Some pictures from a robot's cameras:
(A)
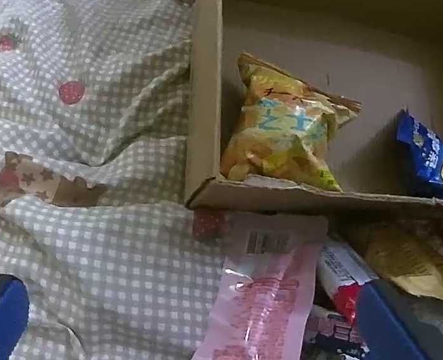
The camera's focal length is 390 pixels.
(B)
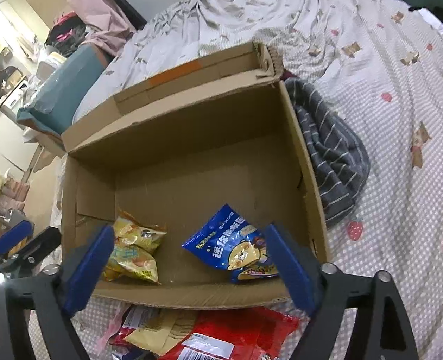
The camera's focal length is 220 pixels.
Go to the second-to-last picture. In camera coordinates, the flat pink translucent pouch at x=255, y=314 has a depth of 0.195m.
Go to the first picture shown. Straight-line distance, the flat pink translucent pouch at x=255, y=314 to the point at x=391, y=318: 0.116m.
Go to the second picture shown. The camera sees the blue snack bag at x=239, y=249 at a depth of 0.219m.
